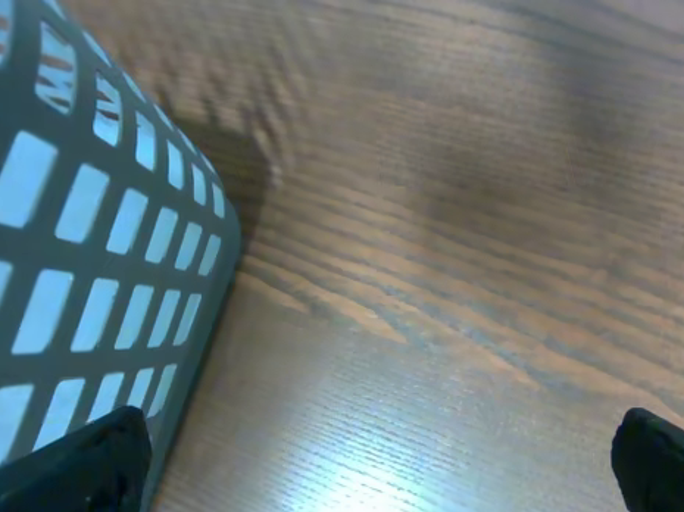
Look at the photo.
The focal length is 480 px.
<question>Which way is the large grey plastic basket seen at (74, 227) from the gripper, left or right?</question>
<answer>Left.</answer>
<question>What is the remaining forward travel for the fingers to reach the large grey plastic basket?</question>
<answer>3 inches.</answer>
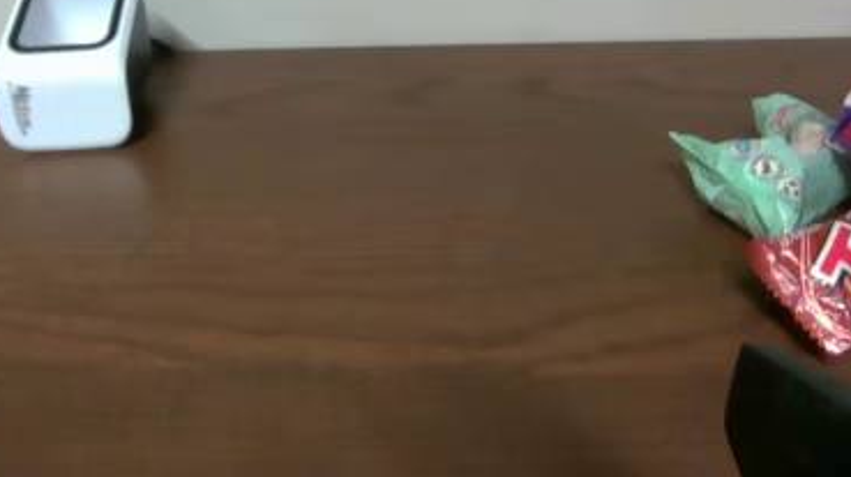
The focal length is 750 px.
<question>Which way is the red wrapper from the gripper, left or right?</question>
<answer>Right.</answer>
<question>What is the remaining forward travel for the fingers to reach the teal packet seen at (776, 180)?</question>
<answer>10 inches.</answer>
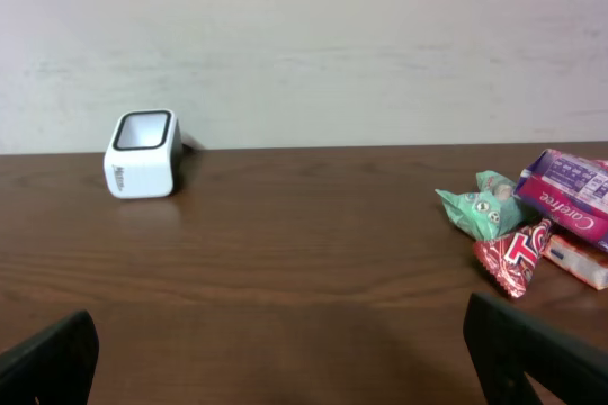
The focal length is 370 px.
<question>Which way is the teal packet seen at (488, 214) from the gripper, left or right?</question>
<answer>Right.</answer>
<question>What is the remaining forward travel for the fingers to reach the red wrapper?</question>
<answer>8 inches.</answer>
